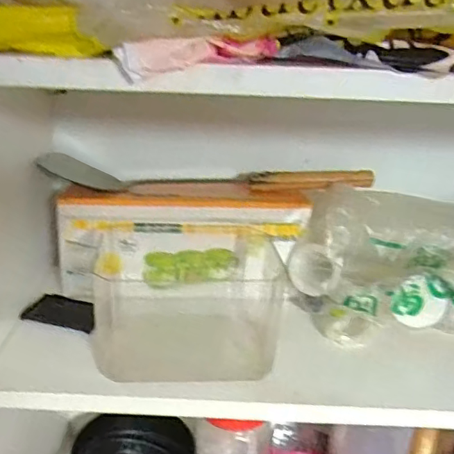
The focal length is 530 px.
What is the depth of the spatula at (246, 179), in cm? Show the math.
Opposite edges: (35, 165), (371, 186)
Real span ~ 38.9 cm
Span in pixels = sqrt((371 - 35)**2 + (186 - 165)**2) = 337 px
Distance from the camera = focal length * real span / span in pixels = 530 * 38.9 / 337 = 61.2 cm
